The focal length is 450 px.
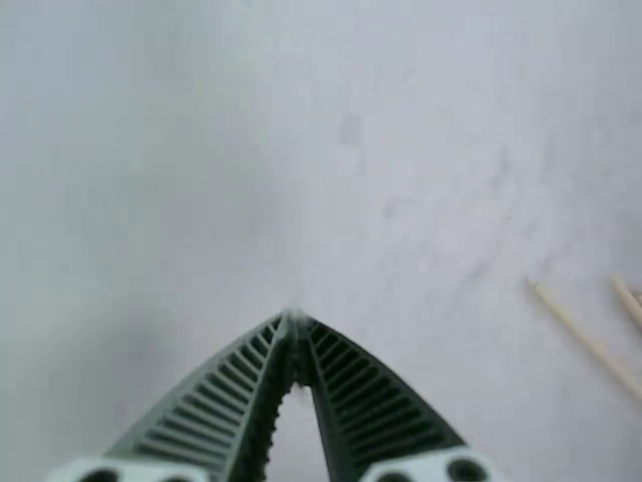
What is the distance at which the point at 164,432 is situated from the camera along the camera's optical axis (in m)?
0.086

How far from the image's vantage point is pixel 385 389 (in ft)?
0.320

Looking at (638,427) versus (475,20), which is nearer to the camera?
(638,427)

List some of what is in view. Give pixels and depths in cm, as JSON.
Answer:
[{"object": "stray stick", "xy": [587, 338], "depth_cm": 19.3}]

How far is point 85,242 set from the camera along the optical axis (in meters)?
0.213

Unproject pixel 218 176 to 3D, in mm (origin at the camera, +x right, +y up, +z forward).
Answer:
(-49, 31, 214)

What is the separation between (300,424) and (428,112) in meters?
0.151

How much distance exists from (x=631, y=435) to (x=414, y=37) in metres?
0.199

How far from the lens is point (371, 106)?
21.5 centimetres

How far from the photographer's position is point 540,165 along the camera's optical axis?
0.673 feet

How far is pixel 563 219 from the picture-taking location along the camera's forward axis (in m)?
0.201

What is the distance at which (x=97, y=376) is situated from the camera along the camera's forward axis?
0.665 ft

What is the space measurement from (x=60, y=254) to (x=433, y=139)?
182 mm

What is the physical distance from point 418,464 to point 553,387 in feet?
0.465

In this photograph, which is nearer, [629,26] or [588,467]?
[588,467]

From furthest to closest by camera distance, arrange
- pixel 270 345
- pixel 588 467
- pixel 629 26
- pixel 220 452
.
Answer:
pixel 629 26, pixel 588 467, pixel 270 345, pixel 220 452

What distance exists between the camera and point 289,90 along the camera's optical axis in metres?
0.219

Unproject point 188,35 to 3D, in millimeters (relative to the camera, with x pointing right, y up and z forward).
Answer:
(-67, 102, 227)
